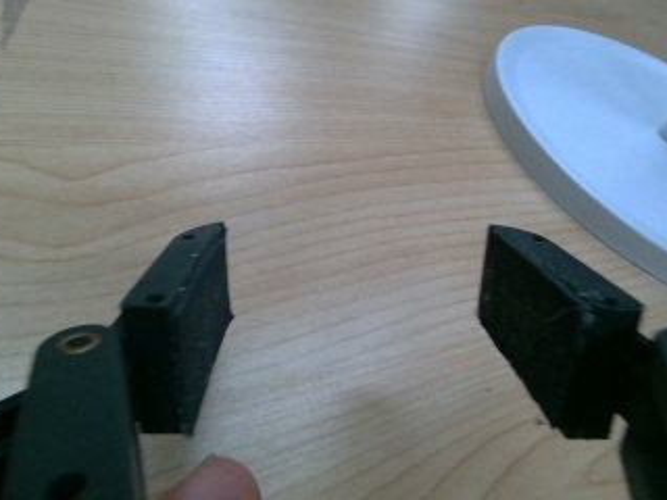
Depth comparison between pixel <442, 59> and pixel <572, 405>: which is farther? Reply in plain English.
I'd go with pixel <442, 59>.
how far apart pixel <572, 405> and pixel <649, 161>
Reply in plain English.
Roughly 201 mm in a straight line.
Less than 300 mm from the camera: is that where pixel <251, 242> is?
Yes.
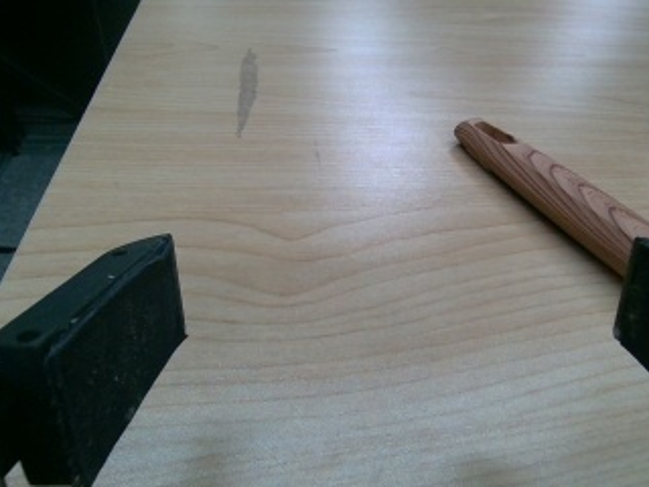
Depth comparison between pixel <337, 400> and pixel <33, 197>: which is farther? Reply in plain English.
I'd go with pixel <33, 197>.
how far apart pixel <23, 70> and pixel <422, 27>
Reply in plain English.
Roughly 1168 mm in a straight line.
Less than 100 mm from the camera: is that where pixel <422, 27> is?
No.
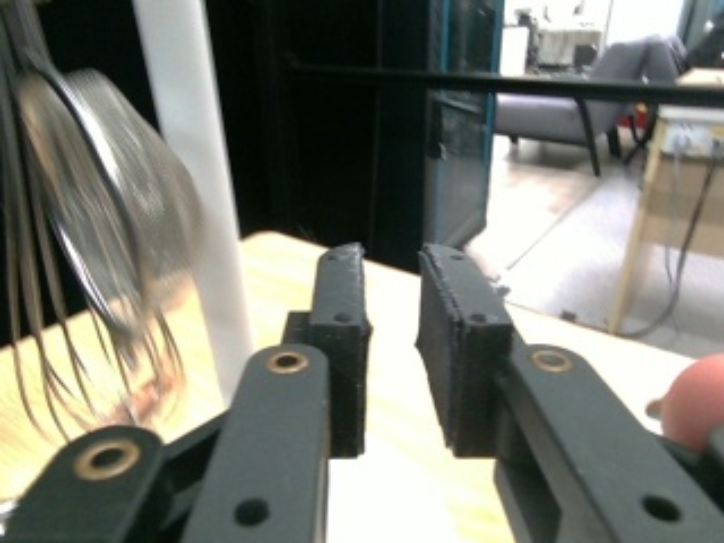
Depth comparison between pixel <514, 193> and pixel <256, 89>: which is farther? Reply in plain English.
I'd go with pixel <514, 193>.
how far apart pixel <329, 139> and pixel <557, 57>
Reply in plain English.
Roughly 4146 mm in a straight line.
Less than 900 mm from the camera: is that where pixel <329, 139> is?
No.
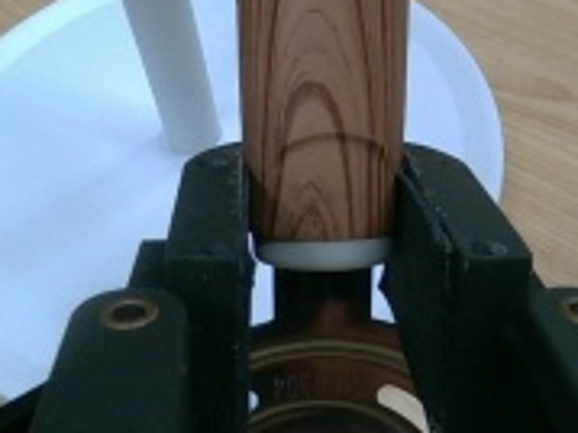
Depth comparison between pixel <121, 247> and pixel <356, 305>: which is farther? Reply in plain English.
I'd go with pixel <121, 247>.
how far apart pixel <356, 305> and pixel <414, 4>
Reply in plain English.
Roughly 201 mm in a straight line.
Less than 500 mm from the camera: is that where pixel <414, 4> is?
Yes.
